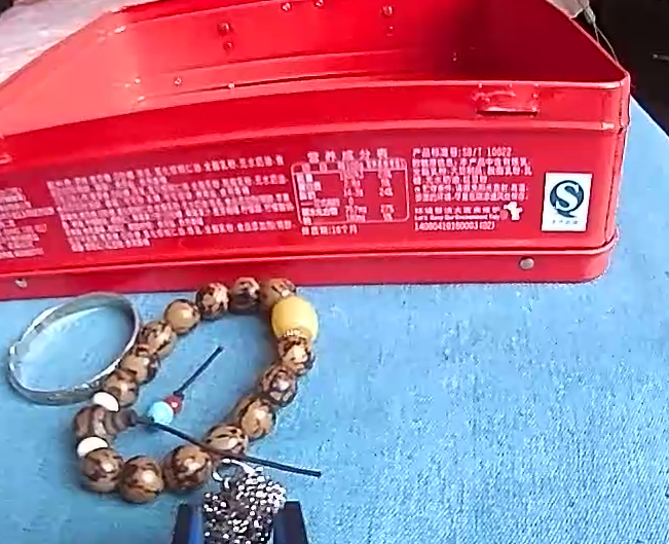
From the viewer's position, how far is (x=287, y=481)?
0.479ft

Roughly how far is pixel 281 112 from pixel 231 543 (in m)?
0.117

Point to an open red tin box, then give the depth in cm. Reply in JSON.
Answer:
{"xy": [289, 153], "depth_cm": 18.4}

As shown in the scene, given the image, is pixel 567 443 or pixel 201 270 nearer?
pixel 567 443

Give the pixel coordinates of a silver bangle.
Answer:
(72, 342)

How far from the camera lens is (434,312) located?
7.69 inches

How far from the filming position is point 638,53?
1738 millimetres

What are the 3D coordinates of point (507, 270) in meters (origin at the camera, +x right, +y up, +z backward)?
(0.057, 0.001, -0.202)

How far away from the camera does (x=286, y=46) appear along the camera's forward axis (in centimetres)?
38.6

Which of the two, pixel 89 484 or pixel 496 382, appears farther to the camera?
pixel 496 382

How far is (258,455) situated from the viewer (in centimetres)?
15.4

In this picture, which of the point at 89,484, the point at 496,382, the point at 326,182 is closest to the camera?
the point at 89,484

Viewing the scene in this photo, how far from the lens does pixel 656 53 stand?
1.704 meters

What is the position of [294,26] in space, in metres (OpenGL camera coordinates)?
(-0.021, 0.156, -0.378)

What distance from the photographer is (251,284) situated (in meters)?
0.198

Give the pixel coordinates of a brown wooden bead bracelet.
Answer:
(194, 401)

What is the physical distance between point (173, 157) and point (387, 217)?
6.8 cm

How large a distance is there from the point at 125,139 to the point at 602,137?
142mm

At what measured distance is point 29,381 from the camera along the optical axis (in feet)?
0.607

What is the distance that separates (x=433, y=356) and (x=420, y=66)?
26.1 centimetres
